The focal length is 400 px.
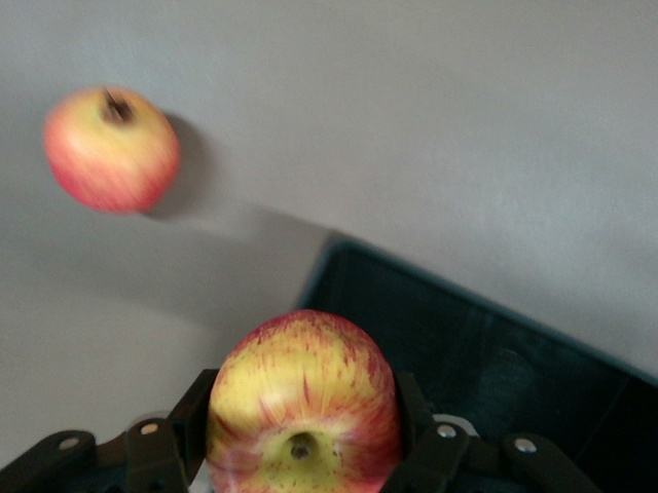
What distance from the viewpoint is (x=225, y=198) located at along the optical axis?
1.009 feet

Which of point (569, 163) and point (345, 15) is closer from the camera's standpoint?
point (345, 15)

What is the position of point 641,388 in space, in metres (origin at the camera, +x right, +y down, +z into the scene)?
(0.272, 0.122, 0.349)

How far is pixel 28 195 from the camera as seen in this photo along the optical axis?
11.85 inches

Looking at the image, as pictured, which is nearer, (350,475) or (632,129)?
(350,475)

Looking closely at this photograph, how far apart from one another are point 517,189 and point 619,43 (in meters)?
0.128

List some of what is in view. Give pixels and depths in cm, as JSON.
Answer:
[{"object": "apple", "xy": [303, 390], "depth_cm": 11.7}]

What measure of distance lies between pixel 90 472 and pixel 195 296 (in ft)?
0.744

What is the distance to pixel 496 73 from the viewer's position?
11.74 inches

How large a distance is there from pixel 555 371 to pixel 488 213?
0.517ft

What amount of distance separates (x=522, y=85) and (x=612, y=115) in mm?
76

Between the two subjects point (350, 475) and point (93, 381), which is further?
point (93, 381)

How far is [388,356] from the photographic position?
0.338 meters

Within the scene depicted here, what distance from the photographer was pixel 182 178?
0.303m

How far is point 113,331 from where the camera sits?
324 millimetres

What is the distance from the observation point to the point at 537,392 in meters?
0.352

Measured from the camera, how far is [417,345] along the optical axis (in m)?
0.337

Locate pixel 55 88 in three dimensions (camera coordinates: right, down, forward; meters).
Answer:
(-0.202, -0.118, 0.287)
